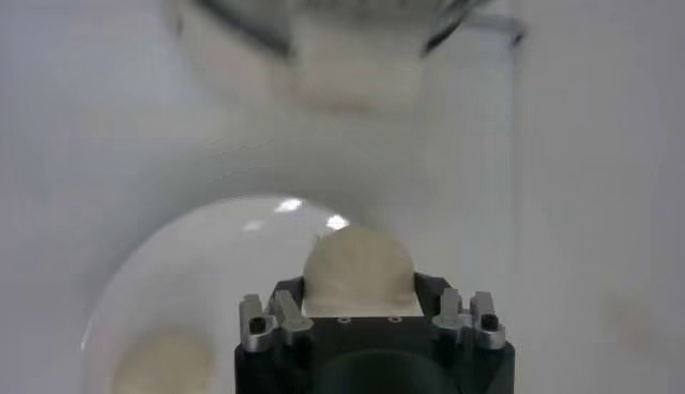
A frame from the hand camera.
Pixel [161, 51] — depth (mm)? -> 352
Pixel [343, 91] — depth (mm)? -> 209
Pixel [128, 229] — depth (mm)? -> 335
Pixel [131, 336] — depth (mm)? -> 325
Pixel [476, 247] — depth (mm)? -> 462
Pixel [20, 264] — depth (mm)? -> 307
Estimate how far from the lens pixel [287, 42] is. [mm] -> 229
